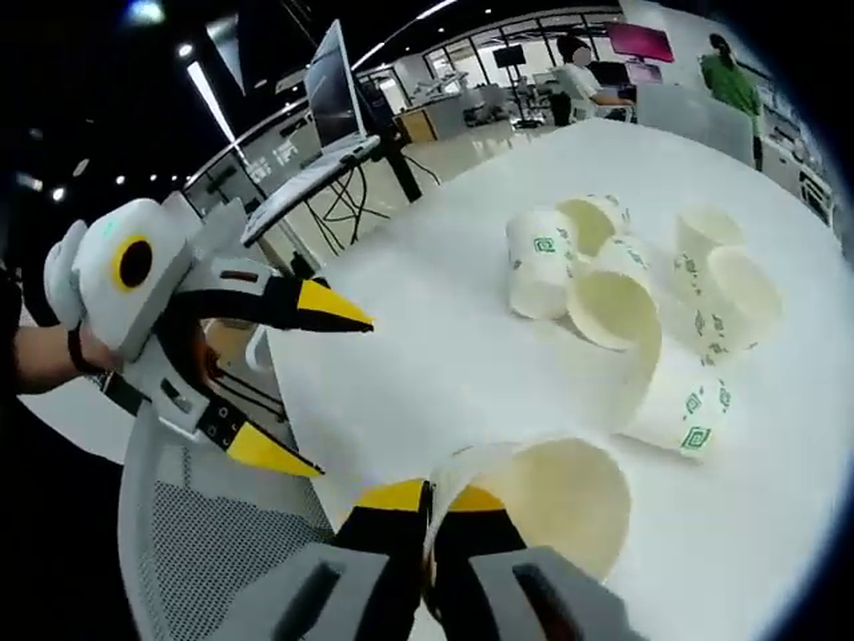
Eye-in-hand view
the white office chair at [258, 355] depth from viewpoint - 25 inches.
